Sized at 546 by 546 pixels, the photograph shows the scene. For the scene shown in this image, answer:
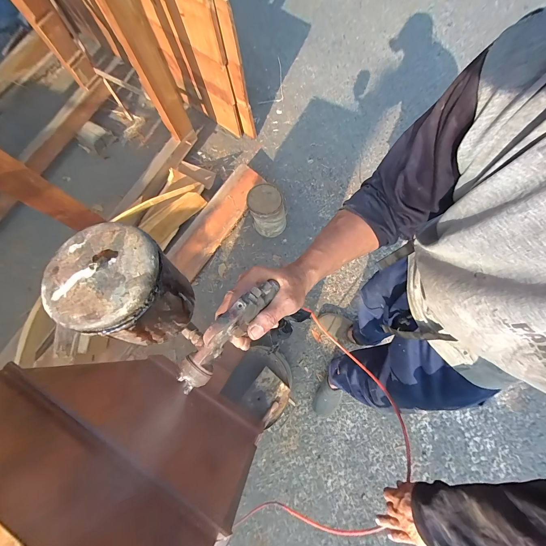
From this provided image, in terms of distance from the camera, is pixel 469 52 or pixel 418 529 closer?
pixel 418 529

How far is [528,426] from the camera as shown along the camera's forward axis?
1.23m

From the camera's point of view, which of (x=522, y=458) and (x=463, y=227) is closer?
(x=463, y=227)

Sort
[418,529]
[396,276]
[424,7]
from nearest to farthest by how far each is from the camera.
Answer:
[418,529], [396,276], [424,7]

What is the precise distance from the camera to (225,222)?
1437 millimetres

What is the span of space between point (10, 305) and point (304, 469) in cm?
183.4

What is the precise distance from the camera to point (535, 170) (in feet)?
0.66

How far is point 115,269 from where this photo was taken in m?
0.17

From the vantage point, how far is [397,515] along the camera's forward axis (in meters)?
0.48

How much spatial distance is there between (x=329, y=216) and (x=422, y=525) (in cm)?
130.0

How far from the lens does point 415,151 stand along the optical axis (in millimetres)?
315

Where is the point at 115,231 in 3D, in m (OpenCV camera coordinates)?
(-0.112, -0.030, 0.188)

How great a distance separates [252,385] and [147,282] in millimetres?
804

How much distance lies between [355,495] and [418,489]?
89.3 cm

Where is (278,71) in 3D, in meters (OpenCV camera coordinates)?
(0.040, -1.361, 1.790)

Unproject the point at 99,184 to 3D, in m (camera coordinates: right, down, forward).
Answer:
(-1.181, -0.601, 1.808)

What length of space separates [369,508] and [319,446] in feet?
1.06

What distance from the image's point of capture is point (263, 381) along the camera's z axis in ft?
2.90

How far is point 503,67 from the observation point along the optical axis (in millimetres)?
209

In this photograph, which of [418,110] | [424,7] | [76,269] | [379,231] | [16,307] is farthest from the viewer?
[424,7]

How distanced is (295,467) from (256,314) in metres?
1.20

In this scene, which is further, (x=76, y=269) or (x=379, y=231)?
(x=379, y=231)

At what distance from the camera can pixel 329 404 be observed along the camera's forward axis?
1.18 m
